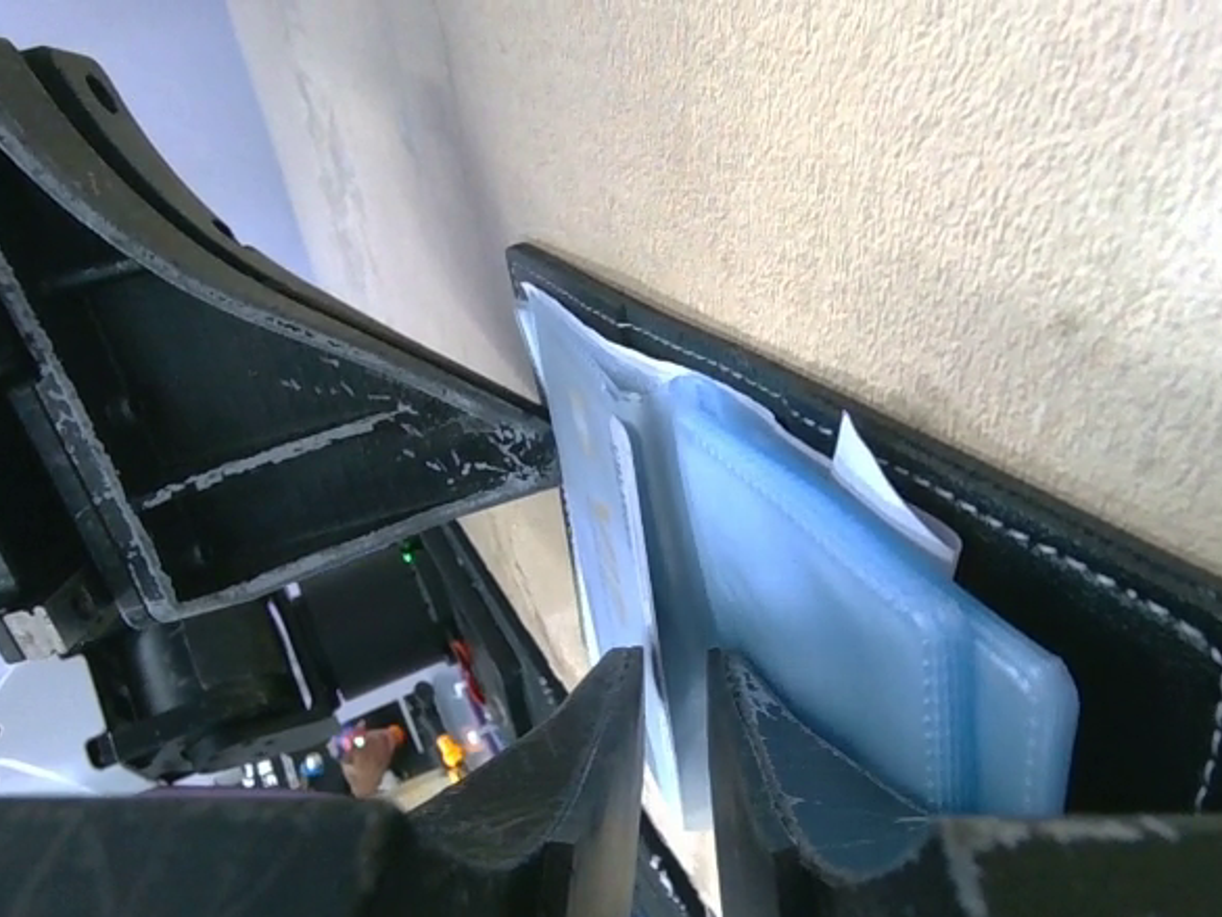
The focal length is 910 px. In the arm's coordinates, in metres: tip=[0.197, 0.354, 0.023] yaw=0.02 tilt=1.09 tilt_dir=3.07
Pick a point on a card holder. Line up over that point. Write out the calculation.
Card holder: pixel (1179, 656)
Spot straight below the gripper: (681, 670)
Gap right in the picture ≈ 0.061 m
Gap up in the picture ≈ 0.065 m
Picture right, in the arm's axes = (cos(yaw), sin(yaw)) = (cos(0.02), sin(0.02)) = (1.000, 0.020)
Picture up, in the arm's axes = (-sin(yaw), cos(yaw)) = (-0.020, 1.000)
Move = gap right × picture right + gap up × picture up = 0.061 × (1.000, 0.020) + 0.065 × (-0.020, 1.000) = (0.060, 0.066) m
New position = tip + move = (0.197, 0.354) + (0.060, 0.066) = (0.257, 0.420) m
Distance to move = √(0.060² + 0.066²) = 0.089 m
Lined up before the move (within 0.02 m)? 0.089 ≥ 0.02, so no
